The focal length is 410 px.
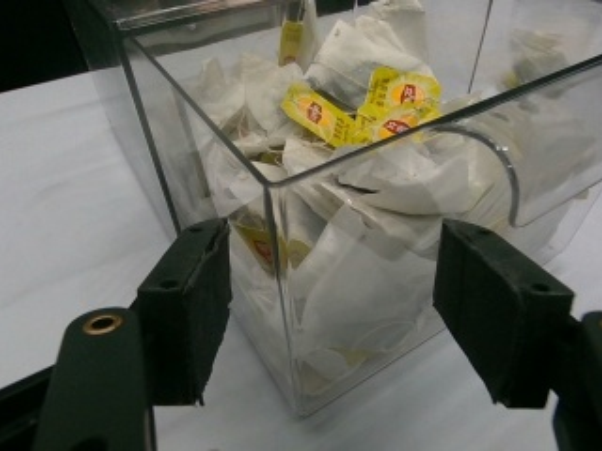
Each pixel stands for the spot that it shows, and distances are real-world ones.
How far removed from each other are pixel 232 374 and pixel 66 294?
0.299 ft

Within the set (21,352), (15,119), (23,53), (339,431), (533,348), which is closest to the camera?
(533,348)

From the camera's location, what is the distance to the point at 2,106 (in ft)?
1.103

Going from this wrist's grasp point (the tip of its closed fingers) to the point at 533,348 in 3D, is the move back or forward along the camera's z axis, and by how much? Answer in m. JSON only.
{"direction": "back", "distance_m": 0.045}

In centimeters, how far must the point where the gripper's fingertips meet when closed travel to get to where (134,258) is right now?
12.5

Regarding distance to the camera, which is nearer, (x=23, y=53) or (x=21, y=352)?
(x=21, y=352)

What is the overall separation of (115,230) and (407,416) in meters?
0.168

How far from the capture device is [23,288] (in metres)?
0.188

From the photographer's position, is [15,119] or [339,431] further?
[15,119]

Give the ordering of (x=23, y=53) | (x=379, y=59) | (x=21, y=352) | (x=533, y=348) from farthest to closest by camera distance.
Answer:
(x=23, y=53)
(x=379, y=59)
(x=21, y=352)
(x=533, y=348)

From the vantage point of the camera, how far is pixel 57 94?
0.349 m

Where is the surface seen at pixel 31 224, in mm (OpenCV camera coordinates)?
(-149, -1, 221)

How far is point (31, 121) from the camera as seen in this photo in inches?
12.32

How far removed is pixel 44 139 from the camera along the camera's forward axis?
0.290 m

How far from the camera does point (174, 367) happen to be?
0.226ft

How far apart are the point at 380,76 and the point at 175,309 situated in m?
0.158

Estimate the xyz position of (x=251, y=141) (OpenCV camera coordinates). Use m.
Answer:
(-0.020, -0.033, 0.162)

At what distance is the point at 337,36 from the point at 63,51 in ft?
5.071

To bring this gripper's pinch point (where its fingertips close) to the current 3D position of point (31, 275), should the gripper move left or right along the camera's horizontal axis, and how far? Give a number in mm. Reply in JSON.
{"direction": "left", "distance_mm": 139}

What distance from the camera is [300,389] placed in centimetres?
11.1

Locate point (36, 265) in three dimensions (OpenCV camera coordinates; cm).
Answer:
(-13.1, 2.0, 19.9)

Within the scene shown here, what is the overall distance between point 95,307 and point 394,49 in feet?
0.608

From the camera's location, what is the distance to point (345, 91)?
19.0cm

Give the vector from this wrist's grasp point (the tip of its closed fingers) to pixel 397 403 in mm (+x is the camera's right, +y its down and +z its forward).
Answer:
(27, 55, 31)

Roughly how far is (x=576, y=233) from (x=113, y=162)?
269 mm

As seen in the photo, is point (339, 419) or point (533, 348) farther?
point (339, 419)

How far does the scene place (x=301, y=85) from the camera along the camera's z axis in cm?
17.8
